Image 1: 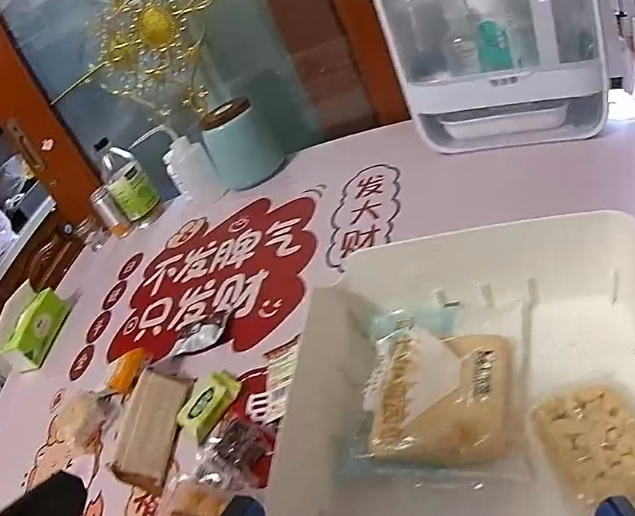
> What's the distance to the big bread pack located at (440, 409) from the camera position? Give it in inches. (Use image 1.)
11.5 inches
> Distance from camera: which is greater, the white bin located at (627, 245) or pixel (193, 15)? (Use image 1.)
Pixel (193, 15)
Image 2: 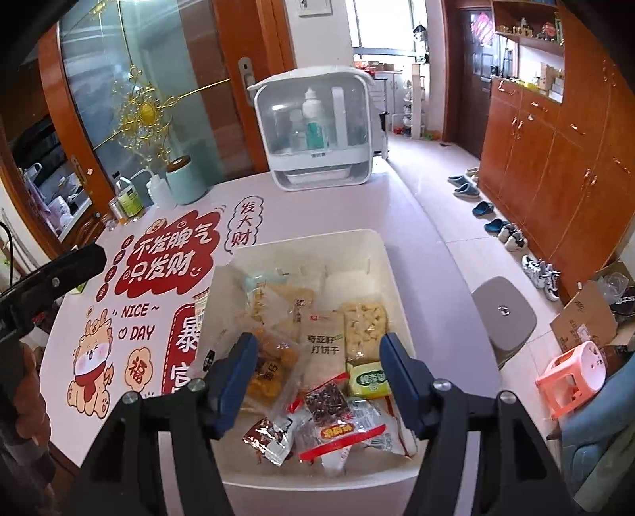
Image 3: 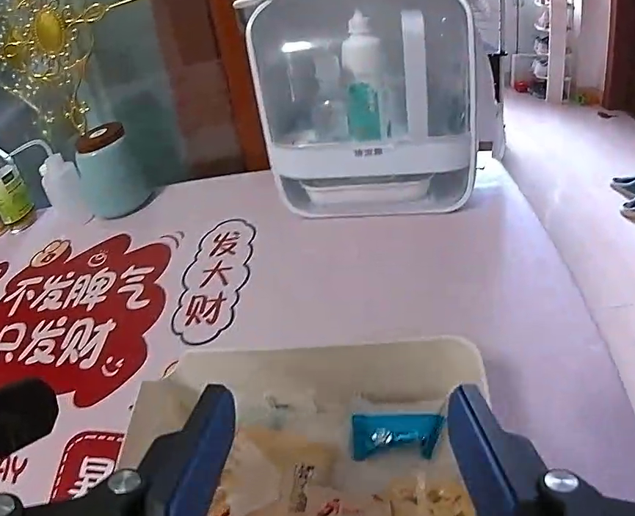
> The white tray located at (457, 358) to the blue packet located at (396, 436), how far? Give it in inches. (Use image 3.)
2.9 inches
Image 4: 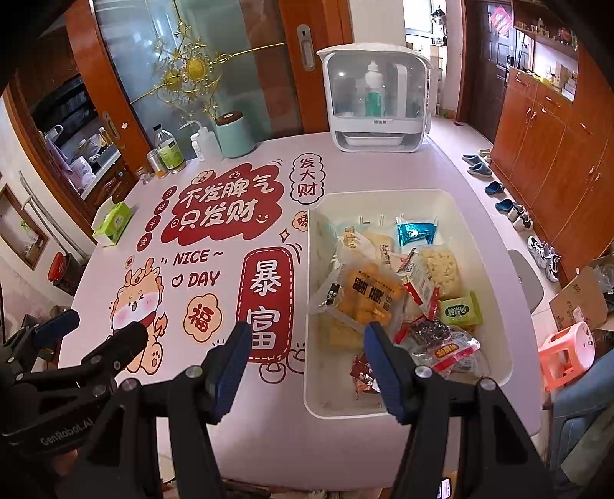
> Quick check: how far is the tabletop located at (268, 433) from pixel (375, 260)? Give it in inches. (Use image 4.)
11.6 inches
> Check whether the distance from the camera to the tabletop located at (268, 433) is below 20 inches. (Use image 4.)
Yes
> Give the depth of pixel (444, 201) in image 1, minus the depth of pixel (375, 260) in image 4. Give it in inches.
6.8 inches
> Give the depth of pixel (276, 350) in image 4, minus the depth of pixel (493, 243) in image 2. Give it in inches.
-38.9 inches
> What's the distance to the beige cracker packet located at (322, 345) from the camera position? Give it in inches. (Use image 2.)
11.3 inches
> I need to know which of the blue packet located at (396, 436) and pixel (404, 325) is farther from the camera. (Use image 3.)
Pixel (404, 325)
